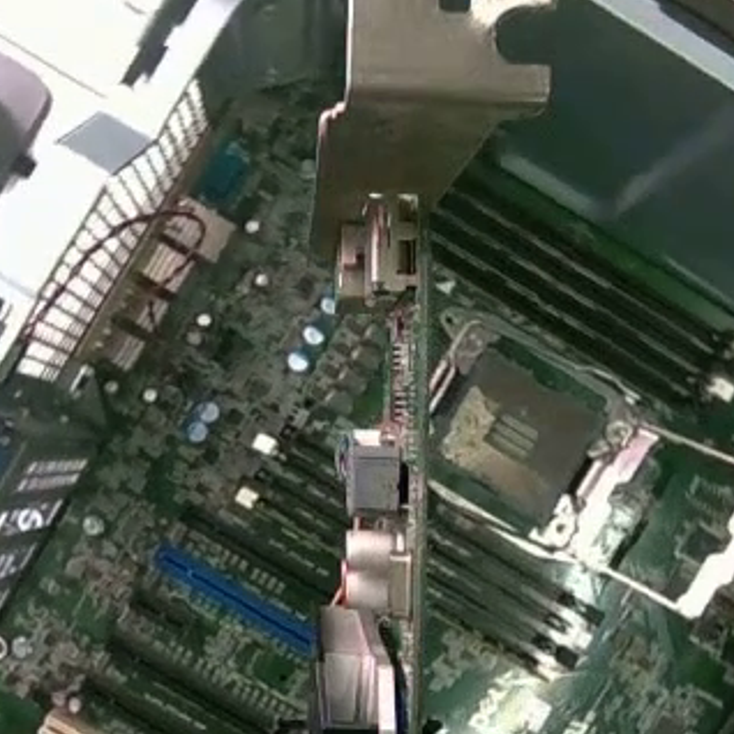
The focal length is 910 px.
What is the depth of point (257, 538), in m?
0.37
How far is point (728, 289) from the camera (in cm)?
36.1
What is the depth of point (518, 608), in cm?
37.4
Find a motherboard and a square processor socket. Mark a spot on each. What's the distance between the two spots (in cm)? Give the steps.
Motherboard: at (647, 472), depth ~ 37.4 cm
Square processor socket: at (518, 435), depth ~ 37.4 cm
Difference across the image ~ 5.6 cm
Depth difference = 37.4 - 37.4 = 0.0 cm
Straight-line distance = sqrt(difference across the image**2 + depth difference**2) = sqrt(5.6**2 + 0.0**2) = 5.6 cm
